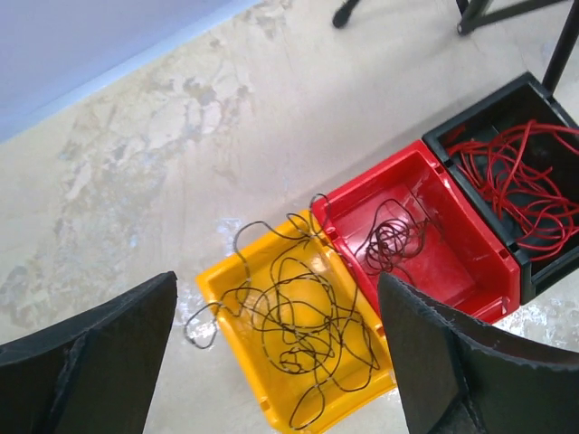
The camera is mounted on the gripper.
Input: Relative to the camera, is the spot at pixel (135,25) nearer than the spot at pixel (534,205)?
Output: no
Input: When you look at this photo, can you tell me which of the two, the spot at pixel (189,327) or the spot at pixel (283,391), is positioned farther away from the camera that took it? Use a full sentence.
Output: Of the spot at pixel (189,327) and the spot at pixel (283,391), the one with the larger depth is the spot at pixel (189,327).
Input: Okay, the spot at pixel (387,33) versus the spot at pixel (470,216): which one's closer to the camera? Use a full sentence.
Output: Out of the spot at pixel (387,33) and the spot at pixel (470,216), closest to the camera is the spot at pixel (470,216).
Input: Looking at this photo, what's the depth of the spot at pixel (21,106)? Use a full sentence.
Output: The depth of the spot at pixel (21,106) is 45.3 centimeters.
